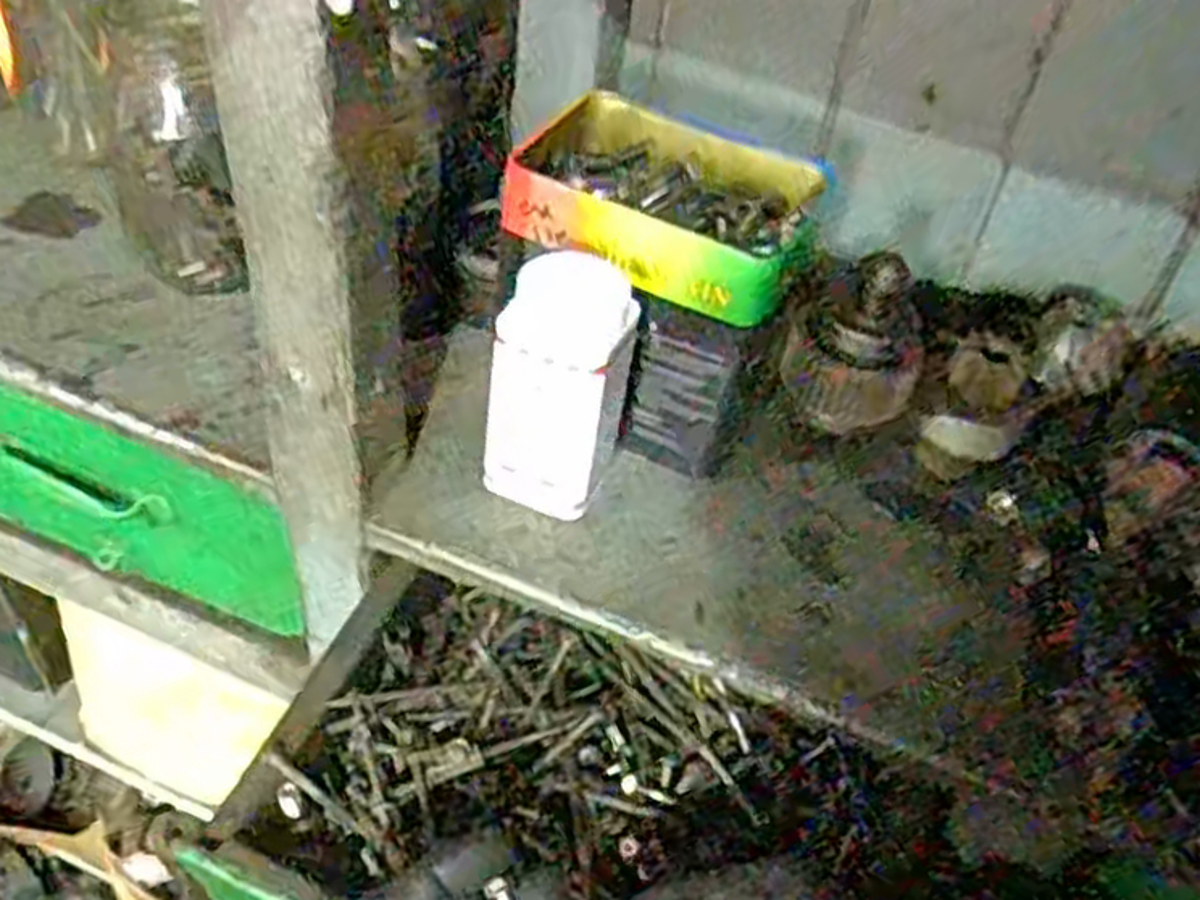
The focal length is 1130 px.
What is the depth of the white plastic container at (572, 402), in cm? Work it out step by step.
Opposite edges: (582, 251), (534, 512)
Physical span: about 11.2 cm
Span in the image = sqrt((582 - 534)^2 + (512 - 251)^2) = 265 px
Depth = focal length * physical span / span in the image = 1130 * 11.2 / 265 = 47.8 cm
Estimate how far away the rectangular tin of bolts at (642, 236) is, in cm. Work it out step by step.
Opposite edges: (506, 158), (789, 261)
Physical span: about 13.1 cm
Span in the image = sqrt((789 - 506)^2 + (261 - 158)^2) = 301 px
Depth = focal length * physical span / span in the image = 1130 * 13.1 / 301 = 49.2 cm
